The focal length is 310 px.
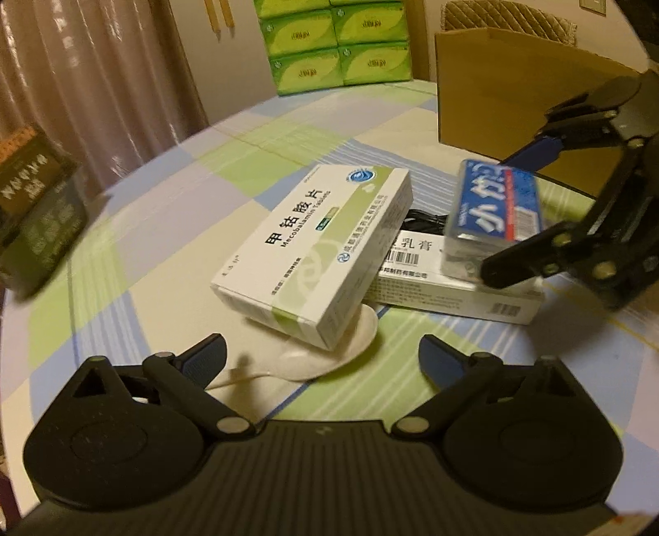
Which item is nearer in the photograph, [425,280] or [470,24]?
[425,280]

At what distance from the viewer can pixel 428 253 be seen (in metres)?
0.172

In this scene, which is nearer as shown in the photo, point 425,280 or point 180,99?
point 425,280

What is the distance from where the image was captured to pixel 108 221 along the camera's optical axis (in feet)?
1.060

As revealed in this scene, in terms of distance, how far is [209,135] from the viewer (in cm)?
45.8

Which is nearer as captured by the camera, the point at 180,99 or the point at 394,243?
the point at 394,243

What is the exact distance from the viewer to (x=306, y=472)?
0.047m

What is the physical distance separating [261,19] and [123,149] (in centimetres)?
94.8

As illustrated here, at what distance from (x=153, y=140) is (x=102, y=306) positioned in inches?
46.25

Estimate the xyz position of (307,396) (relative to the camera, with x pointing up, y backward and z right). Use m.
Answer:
(-0.071, -0.152, -0.009)

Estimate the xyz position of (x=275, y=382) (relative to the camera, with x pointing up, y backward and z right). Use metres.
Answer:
(-0.066, -0.160, -0.027)

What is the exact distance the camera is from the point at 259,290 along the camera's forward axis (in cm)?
14.2

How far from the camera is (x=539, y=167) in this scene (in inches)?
6.33

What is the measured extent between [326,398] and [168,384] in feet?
0.313

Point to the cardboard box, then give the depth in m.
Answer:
[515, 87], 0.208 m

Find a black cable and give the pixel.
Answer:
[424,219]

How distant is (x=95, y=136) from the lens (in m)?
0.913

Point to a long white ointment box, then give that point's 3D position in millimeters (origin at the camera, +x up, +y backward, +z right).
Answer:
(449, 285), at (-12, -155, 67)

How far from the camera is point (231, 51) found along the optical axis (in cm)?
78.7

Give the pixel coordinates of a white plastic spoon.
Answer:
(329, 355)

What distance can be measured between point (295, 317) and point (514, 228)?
0.373 ft
